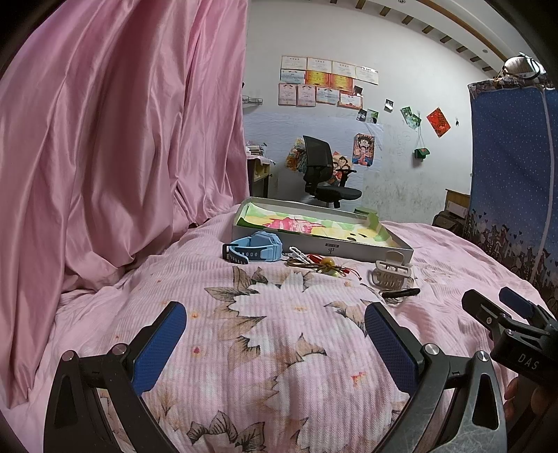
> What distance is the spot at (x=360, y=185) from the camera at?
Roughly 224.3 cm from the viewpoint.
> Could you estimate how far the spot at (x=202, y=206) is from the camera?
The depth is 85.1 cm.
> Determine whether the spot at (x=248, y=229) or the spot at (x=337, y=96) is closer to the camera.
It looks like the spot at (x=248, y=229) is nearer.
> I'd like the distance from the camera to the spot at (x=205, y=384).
It's about 12.6 cm away.
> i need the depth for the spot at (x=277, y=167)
It's about 224.8 cm away.
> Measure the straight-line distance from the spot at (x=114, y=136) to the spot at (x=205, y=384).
Estimated: 54.3 cm.
